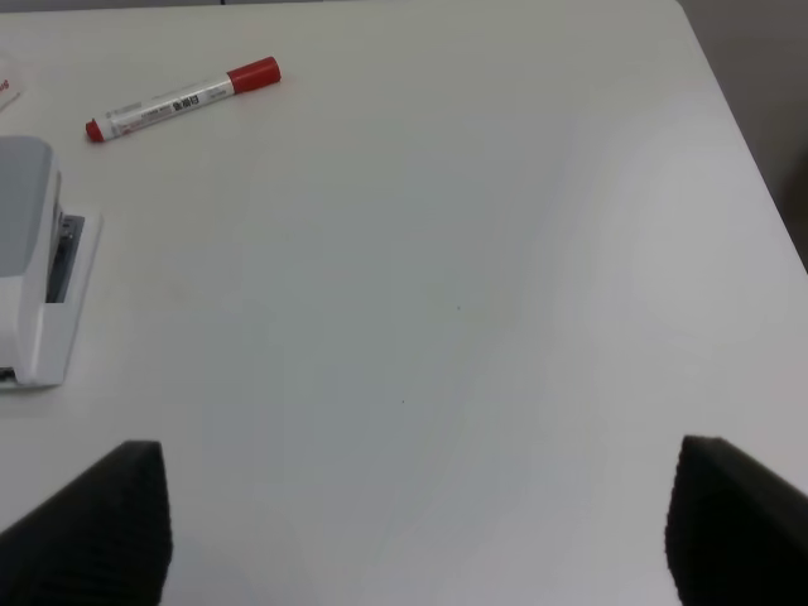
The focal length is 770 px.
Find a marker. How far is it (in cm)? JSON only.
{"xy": [183, 96], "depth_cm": 55.8}
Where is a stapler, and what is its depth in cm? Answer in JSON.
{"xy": [32, 259], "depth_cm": 41.3}
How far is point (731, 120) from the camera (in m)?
0.577
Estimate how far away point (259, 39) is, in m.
0.628
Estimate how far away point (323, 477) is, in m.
0.399
